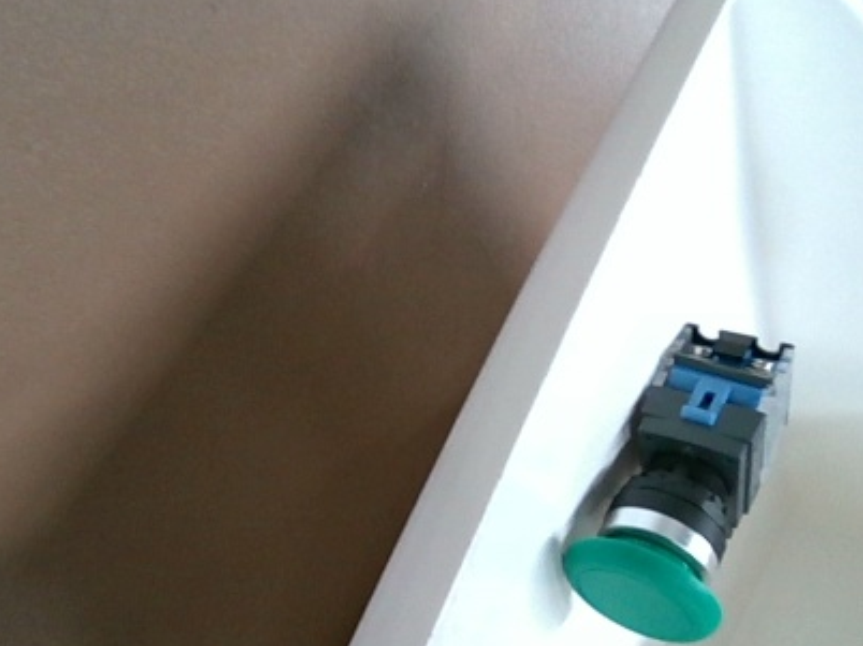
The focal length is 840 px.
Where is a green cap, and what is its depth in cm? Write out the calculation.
Location: (634, 578)
Edge pixels: (572, 547), (720, 621)
Span in the image = √((720 − 572)² + (621 − 547)²) = 165 px
Real span ≈ 3.9 cm
Distance = focal length × real span / span in the image = 840 × 3.9 / 165 = 19.9 cm
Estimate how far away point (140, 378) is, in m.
0.189
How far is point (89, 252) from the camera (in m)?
0.169
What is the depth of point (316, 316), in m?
0.228
